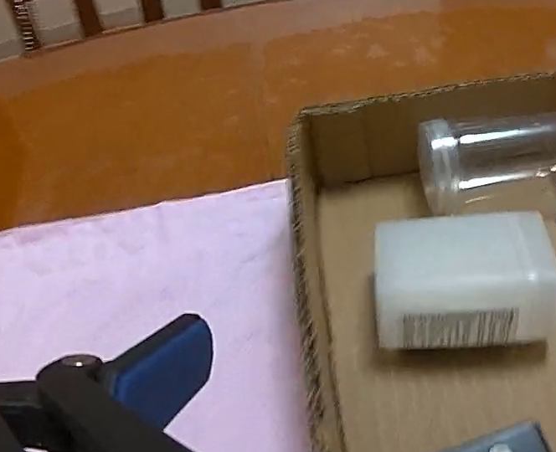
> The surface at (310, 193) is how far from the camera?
33.7 centimetres
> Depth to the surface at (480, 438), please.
25.2 centimetres
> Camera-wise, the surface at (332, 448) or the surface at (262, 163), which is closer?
the surface at (332, 448)
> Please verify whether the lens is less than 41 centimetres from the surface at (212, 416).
yes
